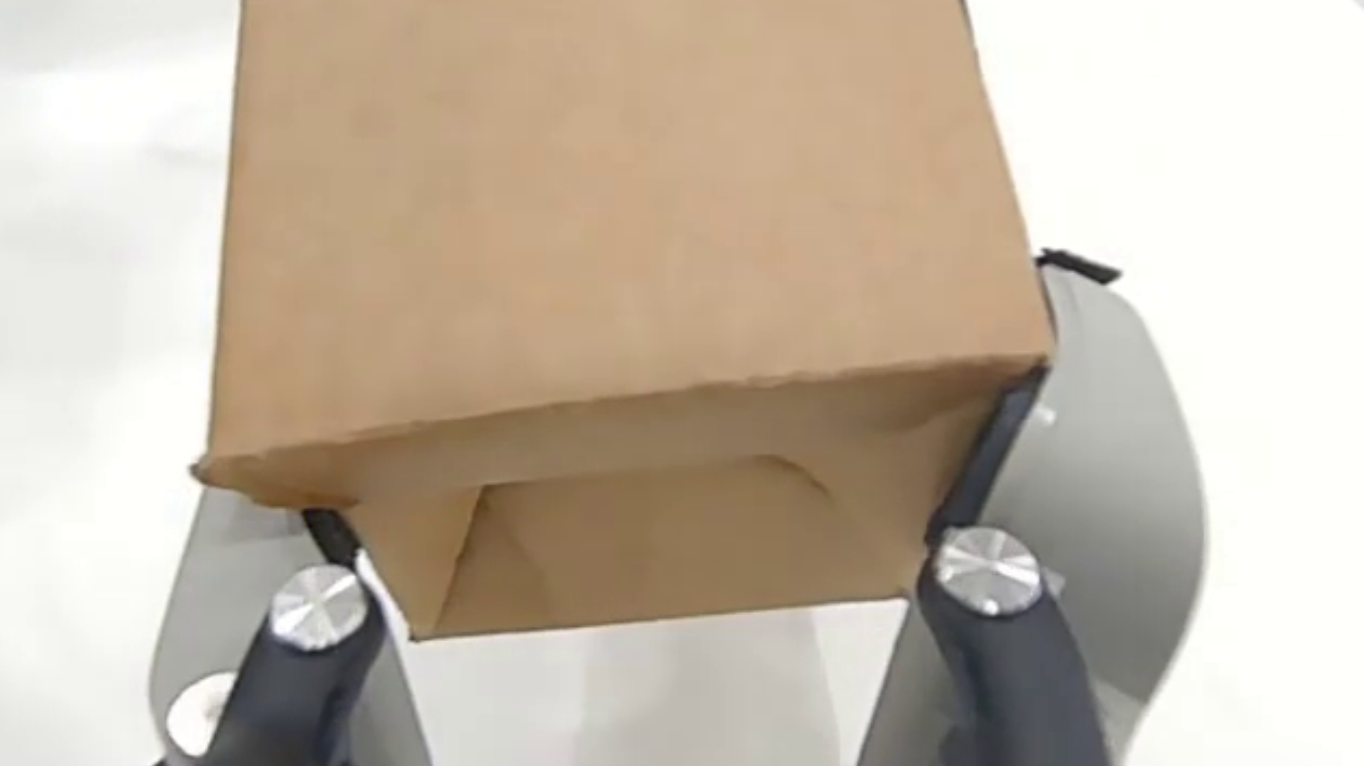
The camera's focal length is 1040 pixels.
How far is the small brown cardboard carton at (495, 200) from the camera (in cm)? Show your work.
Actual span ≈ 7.3 cm
Opposite edges: (223, 240), (995, 129)
Apparent span = √((995 - 223)² + (240 - 129)²) = 780 px
Distance from the camera = focal length · actual span / apparent span = 1040 · 7.3 / 780 = 9.7 cm
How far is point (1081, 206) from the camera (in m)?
0.32
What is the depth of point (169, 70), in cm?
38.8
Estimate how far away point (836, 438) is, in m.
0.10
